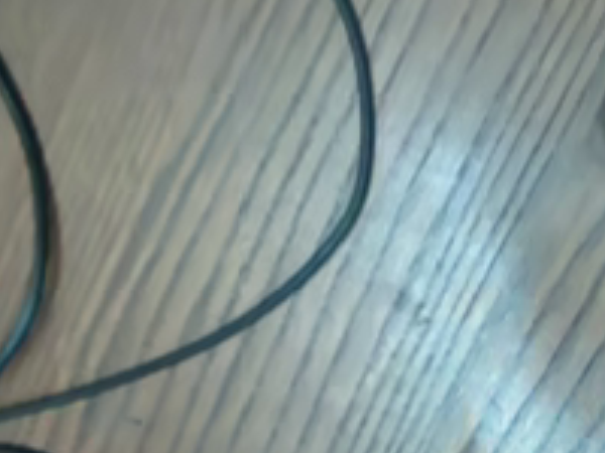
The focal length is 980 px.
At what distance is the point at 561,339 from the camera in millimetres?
289

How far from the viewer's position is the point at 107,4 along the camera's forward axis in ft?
1.105

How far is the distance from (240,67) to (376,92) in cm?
4.6

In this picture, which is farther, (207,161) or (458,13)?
(207,161)

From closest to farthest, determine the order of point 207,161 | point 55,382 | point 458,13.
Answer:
point 458,13 < point 207,161 < point 55,382

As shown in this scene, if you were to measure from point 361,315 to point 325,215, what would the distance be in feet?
0.110

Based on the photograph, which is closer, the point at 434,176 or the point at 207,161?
the point at 434,176

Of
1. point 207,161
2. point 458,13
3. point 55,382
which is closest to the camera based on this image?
point 458,13

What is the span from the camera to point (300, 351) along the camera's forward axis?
12.52 inches

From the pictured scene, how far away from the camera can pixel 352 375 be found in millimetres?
313

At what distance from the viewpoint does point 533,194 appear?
0.291 meters

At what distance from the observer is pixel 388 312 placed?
0.308 m

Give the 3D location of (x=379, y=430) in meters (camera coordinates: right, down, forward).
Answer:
(0.025, 0.065, 0.310)

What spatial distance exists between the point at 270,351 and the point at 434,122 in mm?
91

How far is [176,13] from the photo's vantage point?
0.328 m

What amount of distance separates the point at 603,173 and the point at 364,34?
0.281 ft

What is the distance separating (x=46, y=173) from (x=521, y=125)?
0.162 m

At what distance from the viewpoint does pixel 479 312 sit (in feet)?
0.977

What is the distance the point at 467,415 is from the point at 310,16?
134 millimetres

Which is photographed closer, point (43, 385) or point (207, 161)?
point (207, 161)

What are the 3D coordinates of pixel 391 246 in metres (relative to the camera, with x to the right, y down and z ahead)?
(0.029, 0.006, 0.306)

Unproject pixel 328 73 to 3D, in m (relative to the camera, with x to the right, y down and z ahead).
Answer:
(0.009, -0.048, 0.312)

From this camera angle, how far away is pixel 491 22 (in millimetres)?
293
